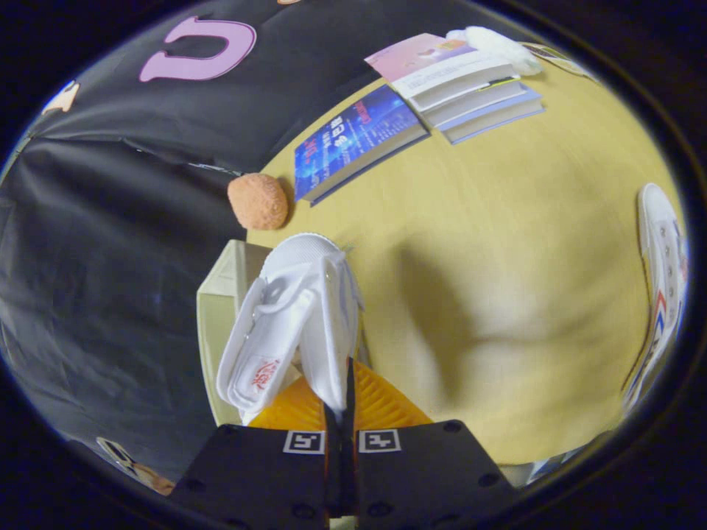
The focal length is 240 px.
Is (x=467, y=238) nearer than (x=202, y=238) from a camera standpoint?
Yes

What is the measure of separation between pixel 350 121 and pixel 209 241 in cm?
63.4

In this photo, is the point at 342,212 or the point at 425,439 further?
the point at 342,212

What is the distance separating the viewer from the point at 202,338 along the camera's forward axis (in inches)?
12.81

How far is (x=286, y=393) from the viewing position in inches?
3.91

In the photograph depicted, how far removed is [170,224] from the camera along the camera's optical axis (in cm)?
61.6

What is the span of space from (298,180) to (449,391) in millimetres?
465

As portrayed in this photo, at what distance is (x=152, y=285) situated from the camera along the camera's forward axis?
1.730 feet

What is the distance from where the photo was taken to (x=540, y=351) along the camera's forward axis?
17.0 centimetres

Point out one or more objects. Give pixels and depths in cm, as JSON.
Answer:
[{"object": "desk", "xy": [512, 244], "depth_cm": 20.9}, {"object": "storage box", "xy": [218, 308], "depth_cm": 36.2}]

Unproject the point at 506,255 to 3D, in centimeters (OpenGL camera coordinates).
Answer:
(15.6, 1.2, -21.2)

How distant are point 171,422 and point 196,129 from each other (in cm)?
106.5

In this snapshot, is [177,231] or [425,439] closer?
[425,439]

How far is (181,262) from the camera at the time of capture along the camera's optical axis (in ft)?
2.050

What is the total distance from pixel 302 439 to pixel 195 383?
2.389ft

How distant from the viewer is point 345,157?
1.162 ft

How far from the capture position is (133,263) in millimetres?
491

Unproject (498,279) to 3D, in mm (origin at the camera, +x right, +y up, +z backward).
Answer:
(148, -15, -215)
